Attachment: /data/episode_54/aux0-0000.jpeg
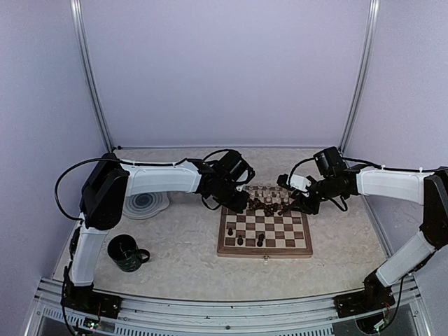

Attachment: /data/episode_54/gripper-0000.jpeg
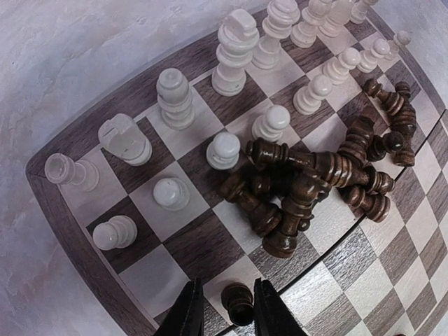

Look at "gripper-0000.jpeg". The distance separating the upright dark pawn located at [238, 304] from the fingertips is 0.8 cm.
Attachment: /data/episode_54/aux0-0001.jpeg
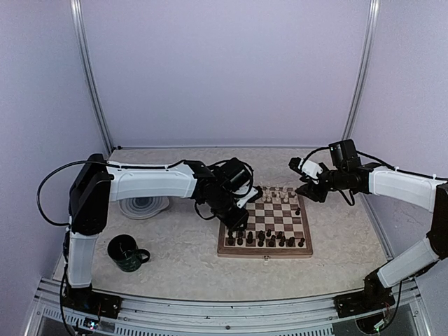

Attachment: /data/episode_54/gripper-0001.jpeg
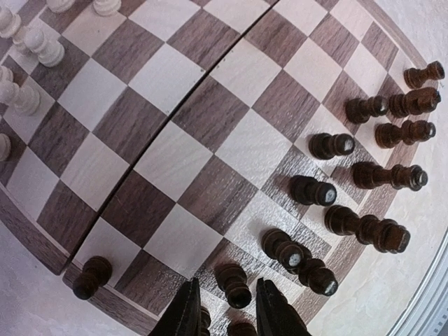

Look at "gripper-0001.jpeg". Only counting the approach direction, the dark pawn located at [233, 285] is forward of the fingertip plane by 0.9 cm.
